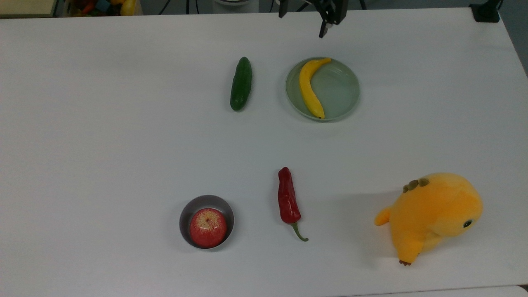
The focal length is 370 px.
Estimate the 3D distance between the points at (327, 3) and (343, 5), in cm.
3.4
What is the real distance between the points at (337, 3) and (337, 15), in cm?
2.2
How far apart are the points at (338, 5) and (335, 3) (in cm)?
0.5
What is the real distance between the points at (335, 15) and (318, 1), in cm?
3.9
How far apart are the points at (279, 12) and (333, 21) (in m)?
0.116
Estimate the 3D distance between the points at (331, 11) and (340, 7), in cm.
4.1
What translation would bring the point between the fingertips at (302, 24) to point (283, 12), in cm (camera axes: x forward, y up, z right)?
0.2, 2.4, -3.6
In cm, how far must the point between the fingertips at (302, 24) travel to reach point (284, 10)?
4.4
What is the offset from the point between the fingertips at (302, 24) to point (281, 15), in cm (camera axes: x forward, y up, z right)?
0.1, 1.9, -4.0
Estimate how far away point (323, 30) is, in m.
0.686
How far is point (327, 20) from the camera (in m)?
0.659
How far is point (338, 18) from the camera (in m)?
0.644
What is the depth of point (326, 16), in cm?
65.5
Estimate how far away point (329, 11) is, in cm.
66.8
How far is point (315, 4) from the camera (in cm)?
64.5
